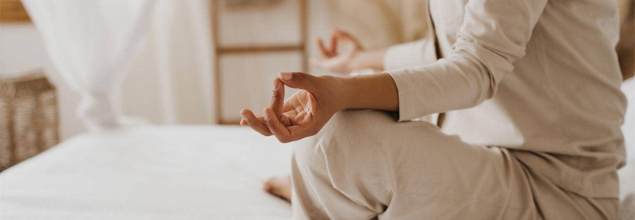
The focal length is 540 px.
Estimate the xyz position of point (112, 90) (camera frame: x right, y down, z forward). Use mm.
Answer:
(-603, -58, 1601)

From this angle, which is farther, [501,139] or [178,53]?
[178,53]

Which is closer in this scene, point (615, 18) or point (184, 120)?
point (615, 18)

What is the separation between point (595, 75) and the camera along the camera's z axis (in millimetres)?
773

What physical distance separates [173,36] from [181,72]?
0.16 metres

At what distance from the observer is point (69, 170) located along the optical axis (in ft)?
3.80

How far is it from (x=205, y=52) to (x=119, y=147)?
115 centimetres

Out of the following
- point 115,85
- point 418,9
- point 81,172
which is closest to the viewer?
point 81,172

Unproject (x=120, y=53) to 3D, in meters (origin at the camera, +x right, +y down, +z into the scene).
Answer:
(-0.57, -0.16, 1.58)

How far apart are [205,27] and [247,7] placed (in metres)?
0.21

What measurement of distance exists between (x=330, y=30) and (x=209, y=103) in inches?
25.6

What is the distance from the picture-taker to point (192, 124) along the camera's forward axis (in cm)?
258

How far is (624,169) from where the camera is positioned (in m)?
1.01

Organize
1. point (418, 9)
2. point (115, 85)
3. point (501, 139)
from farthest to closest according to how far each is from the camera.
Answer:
point (418, 9) > point (115, 85) > point (501, 139)

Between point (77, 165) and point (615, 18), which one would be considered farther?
point (77, 165)

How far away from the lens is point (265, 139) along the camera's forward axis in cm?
141

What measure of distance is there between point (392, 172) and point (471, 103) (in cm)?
15

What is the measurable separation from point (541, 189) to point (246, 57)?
5.95 ft

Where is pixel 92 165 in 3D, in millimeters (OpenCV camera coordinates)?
(-493, 122, 1192)

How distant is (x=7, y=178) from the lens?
111cm

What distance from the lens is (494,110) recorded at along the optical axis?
83 centimetres

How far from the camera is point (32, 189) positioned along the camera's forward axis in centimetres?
103

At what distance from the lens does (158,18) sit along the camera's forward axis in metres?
2.38
